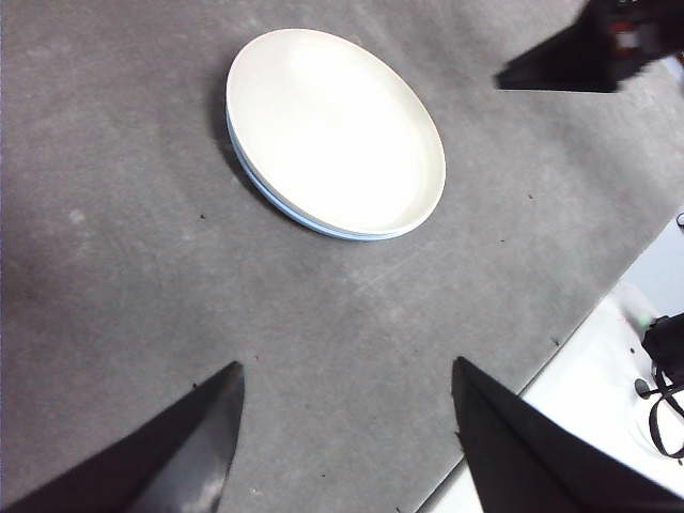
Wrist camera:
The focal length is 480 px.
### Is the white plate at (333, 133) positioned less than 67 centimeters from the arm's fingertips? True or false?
True.

